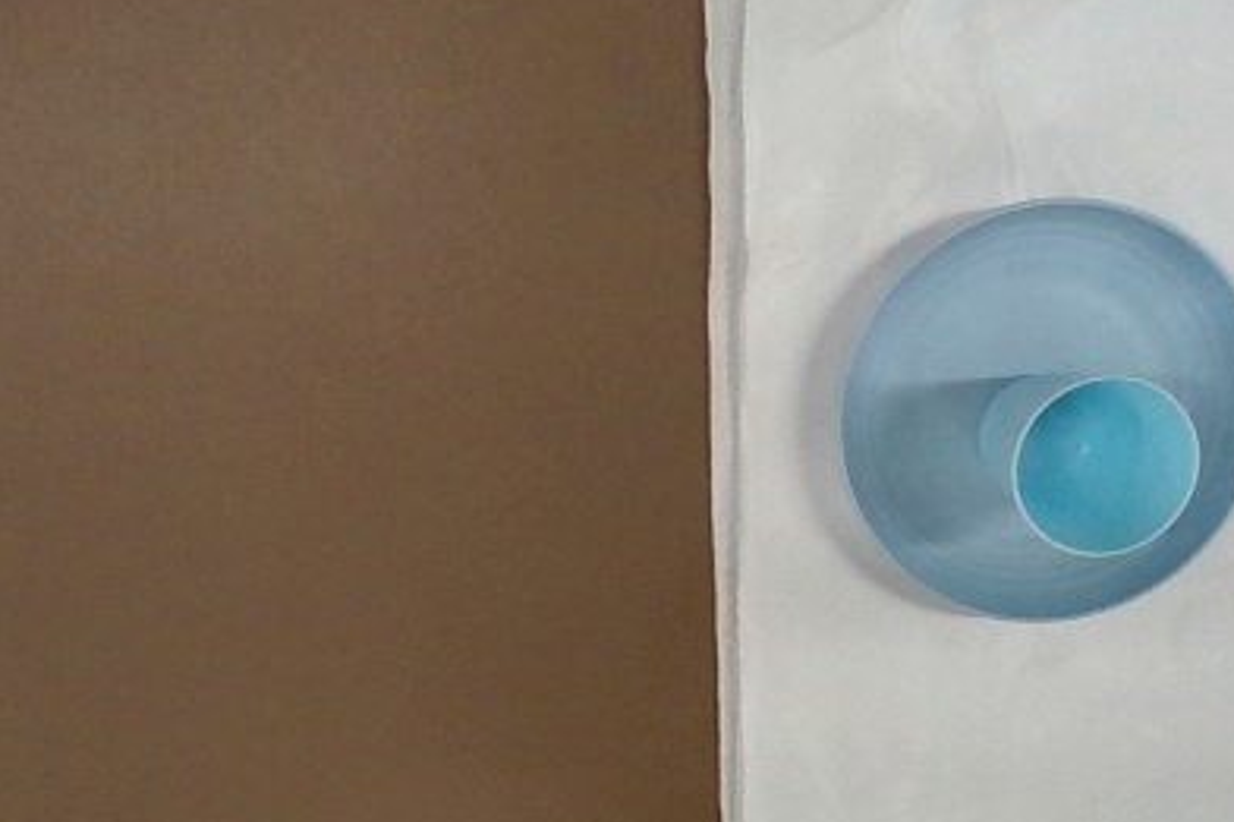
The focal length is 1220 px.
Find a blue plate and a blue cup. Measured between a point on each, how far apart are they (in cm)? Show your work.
Blue plate: at (1062, 285), depth ≈ 57.2 cm
Blue cup: at (1090, 451), depth ≈ 55.5 cm
Difference in the image plane ≈ 7.9 cm
Depth difference = 57.2 - 55.5 = 1.7 cm
Distance = √(difference in the image plane² + depth difference²) = √(7.9² + 1.7²) = 8.1 cm
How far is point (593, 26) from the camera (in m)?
0.563
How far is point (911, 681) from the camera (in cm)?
62.0
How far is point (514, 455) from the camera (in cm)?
60.6
